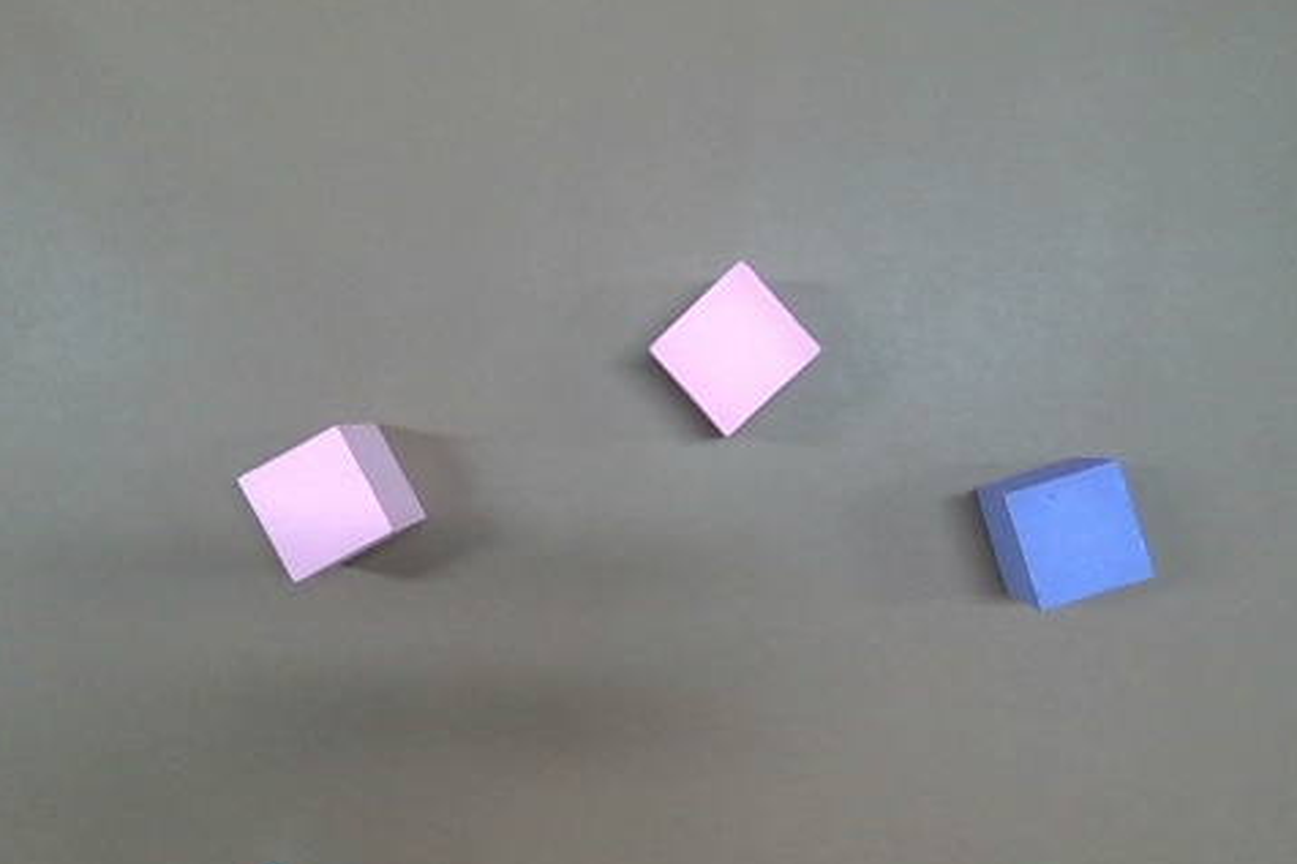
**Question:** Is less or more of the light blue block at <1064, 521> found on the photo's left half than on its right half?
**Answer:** less

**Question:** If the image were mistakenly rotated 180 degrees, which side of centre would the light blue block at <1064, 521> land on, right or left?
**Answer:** left

